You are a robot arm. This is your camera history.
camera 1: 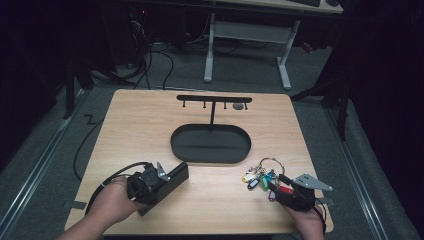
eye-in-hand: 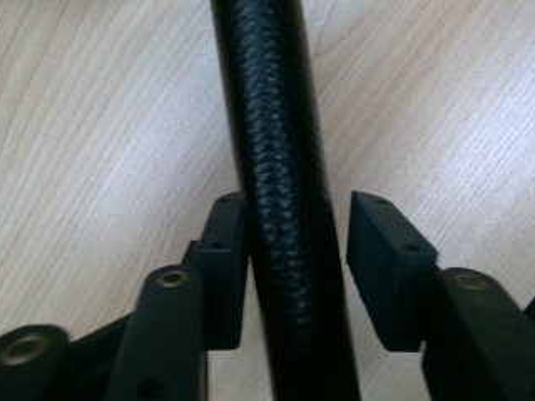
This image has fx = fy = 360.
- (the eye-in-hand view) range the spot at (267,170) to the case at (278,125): 1.2 cm
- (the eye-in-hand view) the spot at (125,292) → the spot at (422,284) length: 15.0 cm
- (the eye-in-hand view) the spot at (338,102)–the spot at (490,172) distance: 7.4 cm
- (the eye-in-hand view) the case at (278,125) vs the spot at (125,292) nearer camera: the case at (278,125)
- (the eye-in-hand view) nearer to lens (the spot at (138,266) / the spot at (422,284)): the spot at (422,284)
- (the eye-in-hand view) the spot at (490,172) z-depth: 16.0 cm
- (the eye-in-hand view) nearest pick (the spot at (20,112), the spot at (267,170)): the spot at (267,170)
